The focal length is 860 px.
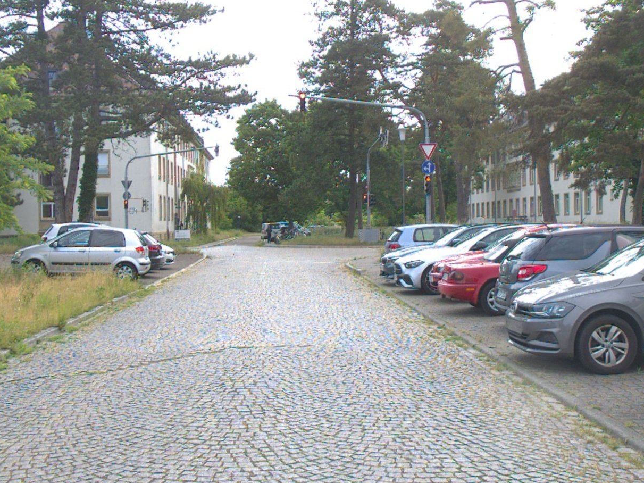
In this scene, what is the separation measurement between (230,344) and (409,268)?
9.14 m

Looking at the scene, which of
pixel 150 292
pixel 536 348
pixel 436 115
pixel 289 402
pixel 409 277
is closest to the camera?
pixel 289 402

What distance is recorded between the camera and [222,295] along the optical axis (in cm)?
1889

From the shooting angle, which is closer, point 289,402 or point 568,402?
point 289,402

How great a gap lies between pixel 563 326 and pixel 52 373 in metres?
5.46

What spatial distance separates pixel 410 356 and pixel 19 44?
33451mm

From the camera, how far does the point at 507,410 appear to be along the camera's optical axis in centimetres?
723

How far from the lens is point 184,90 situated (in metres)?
43.3

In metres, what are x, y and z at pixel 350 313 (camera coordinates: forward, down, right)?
(14.93, 1.18, 0.49)

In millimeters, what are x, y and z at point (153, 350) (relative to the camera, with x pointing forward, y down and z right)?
(10630, 1296, -2094)

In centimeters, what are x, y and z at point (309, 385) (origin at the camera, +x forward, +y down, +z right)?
(815, 130, -12)

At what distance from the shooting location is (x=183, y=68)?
44.9 m

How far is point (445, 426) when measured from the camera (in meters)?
6.60

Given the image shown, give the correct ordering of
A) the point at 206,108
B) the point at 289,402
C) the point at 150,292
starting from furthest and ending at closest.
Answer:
1. the point at 206,108
2. the point at 150,292
3. the point at 289,402

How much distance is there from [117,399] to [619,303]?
518 centimetres

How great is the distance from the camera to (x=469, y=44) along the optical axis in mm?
41184

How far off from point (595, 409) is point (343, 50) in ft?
193

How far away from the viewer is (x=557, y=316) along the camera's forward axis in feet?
30.2

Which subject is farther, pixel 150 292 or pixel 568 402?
pixel 150 292

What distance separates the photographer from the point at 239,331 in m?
12.4

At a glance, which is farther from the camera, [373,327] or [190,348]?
[373,327]

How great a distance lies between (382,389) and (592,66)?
19259 mm

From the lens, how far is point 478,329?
42.5ft
